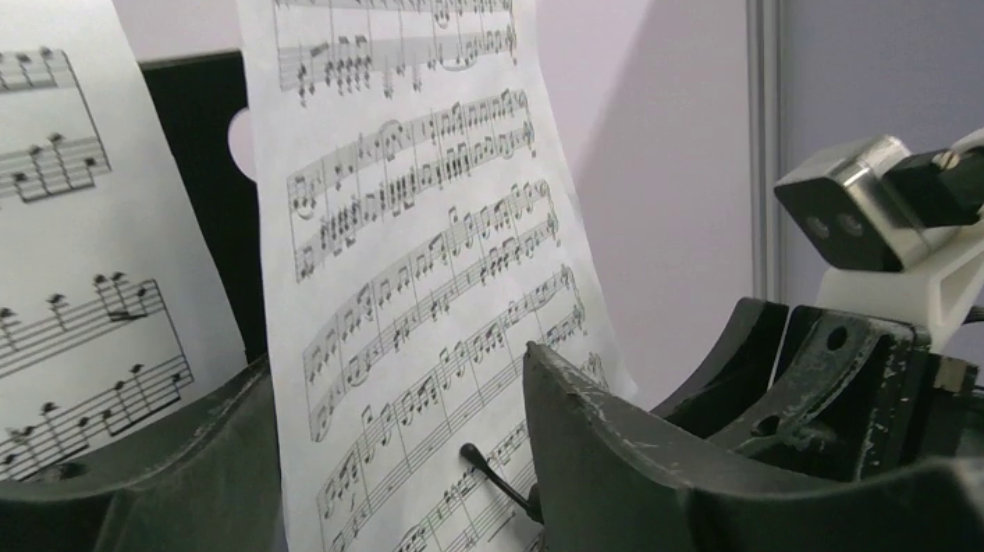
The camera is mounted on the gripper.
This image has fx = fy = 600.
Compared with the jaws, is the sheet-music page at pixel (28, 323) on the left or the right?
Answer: Going by the photo, left.
